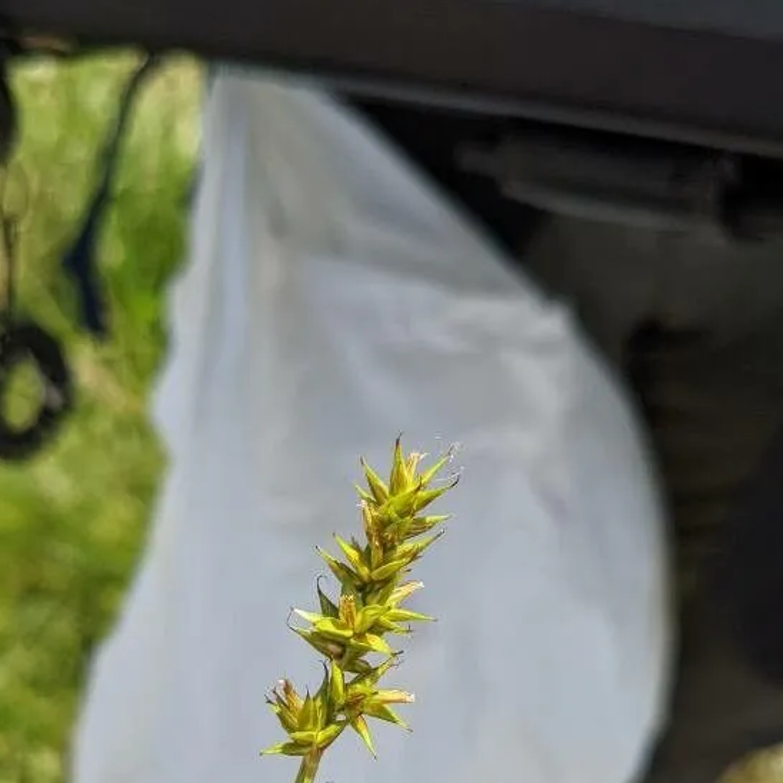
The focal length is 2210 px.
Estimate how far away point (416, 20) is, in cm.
43.7
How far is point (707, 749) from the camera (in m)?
0.65
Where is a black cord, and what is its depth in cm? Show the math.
Location: (100, 210)
Opposite edges: (79, 323), (150, 55)
Span in pixels = √((150 − 79)² + (323 − 55)²) = 277 px
True span ≈ 7.8 cm
Distance = focal length × true span ÷ span in pixels = 2210 × 7.8 ÷ 277 = 62.2 cm
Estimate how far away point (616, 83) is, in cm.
43.0
